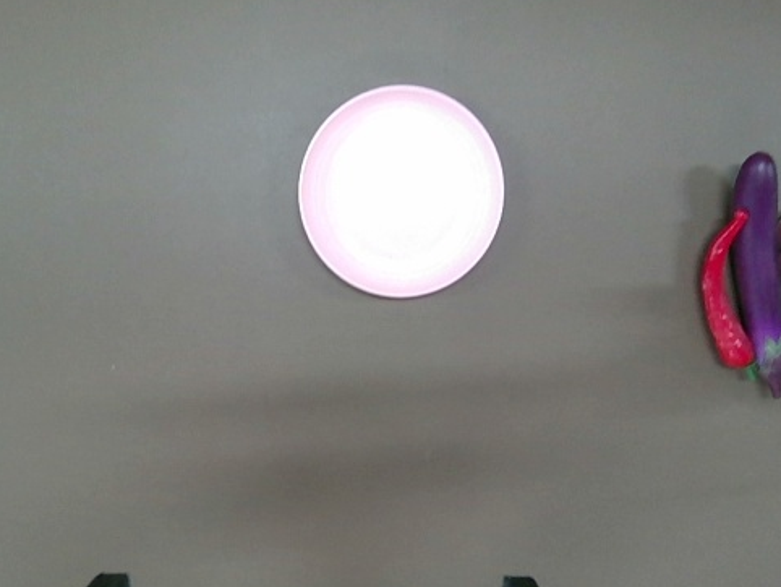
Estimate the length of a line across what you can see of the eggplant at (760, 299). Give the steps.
True size ≈ 23.1 cm
Edge pixels: (749, 158), (768, 386)
Size in the image = √((768 − 749)² + (386 − 158)²) = 229 px
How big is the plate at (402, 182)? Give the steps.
True size ≈ 19.9 cm
Edge pixels: (327, 265), (476, 116)
Size in the image = √((476 − 327)² + (265 − 116)²) = 211 px
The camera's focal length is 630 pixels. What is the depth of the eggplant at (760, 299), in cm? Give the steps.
Depth = focal length × true size / size in the image = 630 × 23.1 / 229 = 63.6 cm
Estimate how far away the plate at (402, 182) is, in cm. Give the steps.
Depth = focal length × true size / size in the image = 630 × 19.9 / 211 = 59.4 cm
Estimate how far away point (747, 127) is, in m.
0.623
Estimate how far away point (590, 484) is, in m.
0.686
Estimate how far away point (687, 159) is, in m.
0.627
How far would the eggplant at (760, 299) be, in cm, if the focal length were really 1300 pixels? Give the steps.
Depth = focal length × true size / size in the image = 1300 × 23.1 / 229 = 131.1 cm
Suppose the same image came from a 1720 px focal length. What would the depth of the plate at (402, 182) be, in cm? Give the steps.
Depth = focal length × true size / size in the image = 1720 × 19.9 / 211 = 162.2 cm
